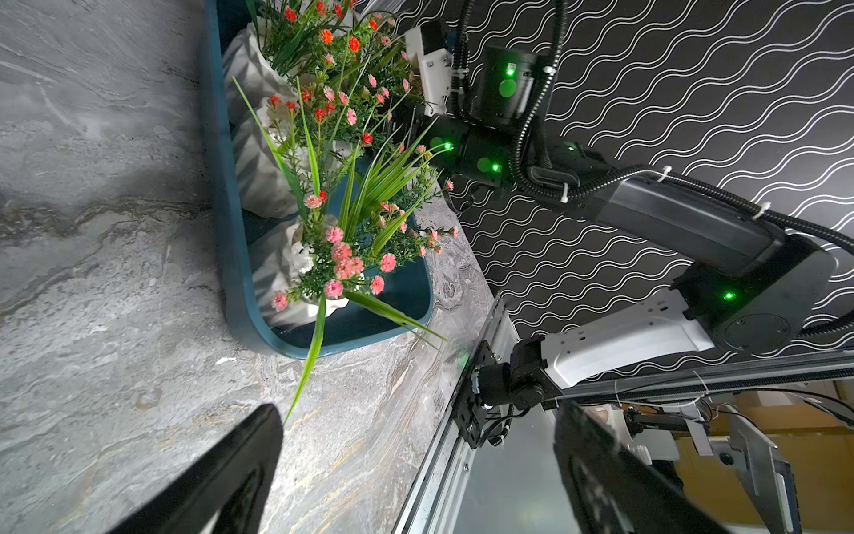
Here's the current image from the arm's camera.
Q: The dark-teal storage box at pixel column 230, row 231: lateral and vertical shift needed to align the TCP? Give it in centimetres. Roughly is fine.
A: Left 14 centimeters; up 0 centimeters.
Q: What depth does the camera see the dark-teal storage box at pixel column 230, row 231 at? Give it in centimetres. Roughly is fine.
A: 22 centimeters.
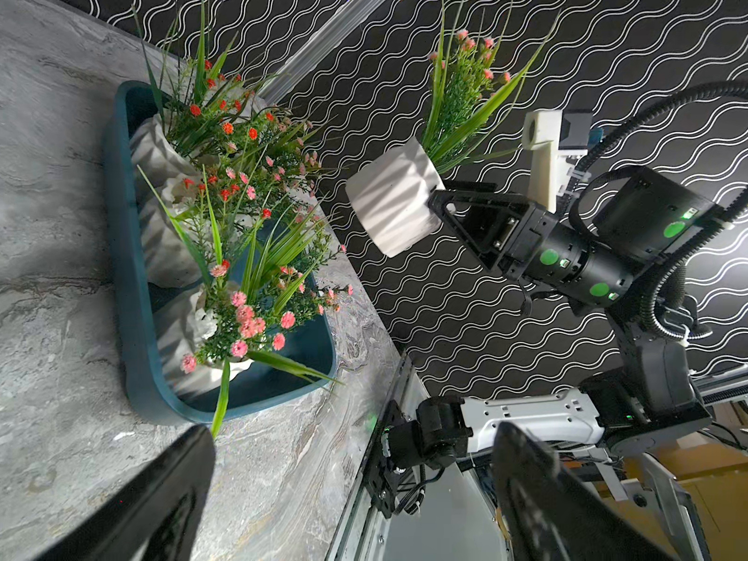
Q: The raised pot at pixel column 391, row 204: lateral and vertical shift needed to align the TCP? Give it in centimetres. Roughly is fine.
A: Right 3 centimeters; up 0 centimeters.
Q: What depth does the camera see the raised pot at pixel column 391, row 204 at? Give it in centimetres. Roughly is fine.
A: 30 centimeters.
